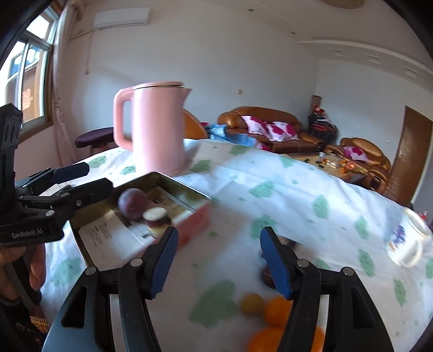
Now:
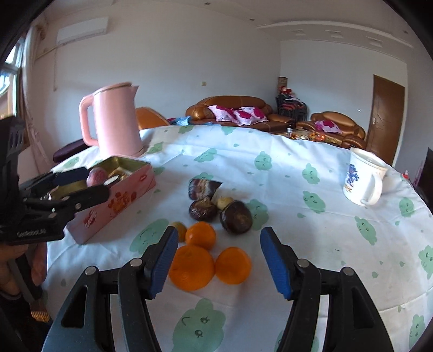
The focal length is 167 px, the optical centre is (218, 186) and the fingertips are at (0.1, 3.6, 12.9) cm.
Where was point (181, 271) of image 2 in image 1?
out of view
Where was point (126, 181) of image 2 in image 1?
[181, 224]
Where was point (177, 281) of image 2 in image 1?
out of view
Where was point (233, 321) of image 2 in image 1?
out of view
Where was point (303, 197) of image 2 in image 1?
[358, 257]
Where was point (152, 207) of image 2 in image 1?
[210, 259]
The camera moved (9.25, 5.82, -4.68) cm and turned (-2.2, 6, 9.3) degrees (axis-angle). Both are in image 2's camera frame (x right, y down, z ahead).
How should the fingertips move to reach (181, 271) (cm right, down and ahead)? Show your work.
Same point in image 1: out of view, so can't triangulate
Estimated depth: about 13.1 cm
Right of the camera: about -3.3 cm
Down from the camera: about 7.6 cm
From the fingertips = (right, down, depth) - fingertips = (-3.3, 7.6, 13.1) - (0.1, 3.6, 12.9) = (-3.4, 4.0, 0.2) cm
Between the fingers? no
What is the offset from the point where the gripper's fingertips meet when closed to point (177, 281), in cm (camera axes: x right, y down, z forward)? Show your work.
Same point in image 1: out of view, so can't triangulate
Estimated depth: about 13.1 cm
Right of the camera: about -3.7 cm
Down from the camera: about 8.7 cm
From the fingertips = (right, down, depth) - fingertips = (-3.7, 8.7, 13.1) - (0.1, 3.6, 12.9) = (-3.8, 5.1, 0.2) cm
Between the fingers? no
